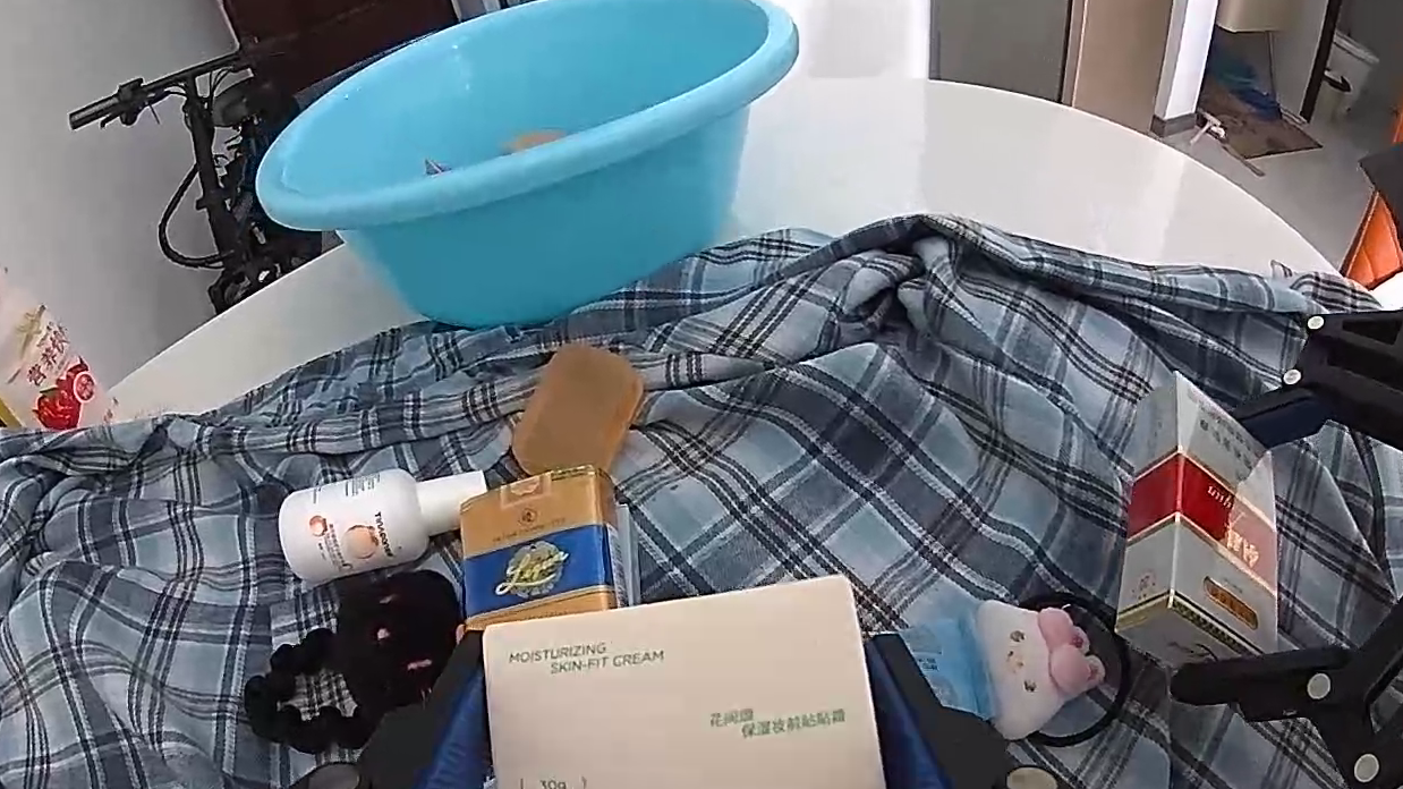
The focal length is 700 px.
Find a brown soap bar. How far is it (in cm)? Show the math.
Position in the image: (585, 400)
Edge pixels: (533, 395), (623, 438)
Span in pixels = sqrt((623 - 533)^2 + (438 - 395)^2) = 100 px
Real span ≈ 4.2 cm
Depth = focal length * real span / span in pixels = 700 * 4.2 / 100 = 29.4 cm
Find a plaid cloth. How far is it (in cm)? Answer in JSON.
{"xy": [907, 406], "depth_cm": 26.9}
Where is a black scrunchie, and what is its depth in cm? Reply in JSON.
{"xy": [390, 646], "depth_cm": 21.5}
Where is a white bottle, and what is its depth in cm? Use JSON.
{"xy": [384, 518], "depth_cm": 25.5}
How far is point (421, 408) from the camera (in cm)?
31.9
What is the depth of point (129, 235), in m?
1.223
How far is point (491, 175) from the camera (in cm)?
23.3
